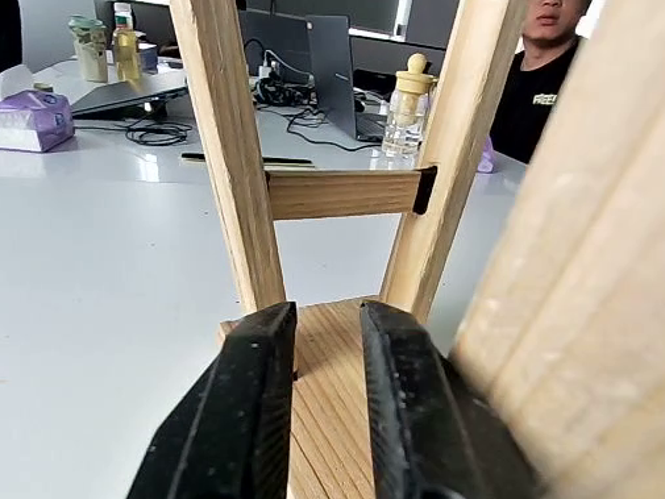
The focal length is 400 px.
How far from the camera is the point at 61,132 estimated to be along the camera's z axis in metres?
0.61

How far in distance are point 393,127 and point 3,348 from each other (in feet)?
2.45

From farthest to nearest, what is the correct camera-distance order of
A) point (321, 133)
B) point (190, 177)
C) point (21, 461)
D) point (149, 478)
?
point (321, 133)
point (190, 177)
point (21, 461)
point (149, 478)

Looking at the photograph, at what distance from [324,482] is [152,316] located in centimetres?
18.9

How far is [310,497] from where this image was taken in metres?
0.17

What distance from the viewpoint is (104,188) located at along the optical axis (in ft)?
1.62

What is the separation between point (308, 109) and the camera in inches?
46.62

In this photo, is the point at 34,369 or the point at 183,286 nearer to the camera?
the point at 34,369

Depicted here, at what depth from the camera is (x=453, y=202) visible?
239 mm

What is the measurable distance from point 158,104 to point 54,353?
28.59 inches

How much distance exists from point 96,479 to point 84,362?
0.09m

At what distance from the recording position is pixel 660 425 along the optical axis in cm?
5.0

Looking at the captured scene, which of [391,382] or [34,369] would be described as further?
[34,369]

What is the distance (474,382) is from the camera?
0.07m

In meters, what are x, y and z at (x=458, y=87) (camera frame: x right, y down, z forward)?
(0.067, -0.086, 0.227)

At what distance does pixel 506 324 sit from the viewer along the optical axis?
6.4 centimetres

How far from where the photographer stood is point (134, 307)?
11.91 inches

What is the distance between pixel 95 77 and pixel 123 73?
8.1cm

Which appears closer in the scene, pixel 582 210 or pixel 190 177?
pixel 582 210

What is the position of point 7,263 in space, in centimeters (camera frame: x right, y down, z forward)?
(-27.2, 1.2, 32.5)

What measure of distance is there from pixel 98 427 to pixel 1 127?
1.783ft

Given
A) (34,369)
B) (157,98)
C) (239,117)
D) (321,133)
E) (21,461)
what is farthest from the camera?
(321,133)

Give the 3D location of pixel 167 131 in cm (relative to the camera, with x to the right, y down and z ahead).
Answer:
(-30.5, -21.8, 75.2)
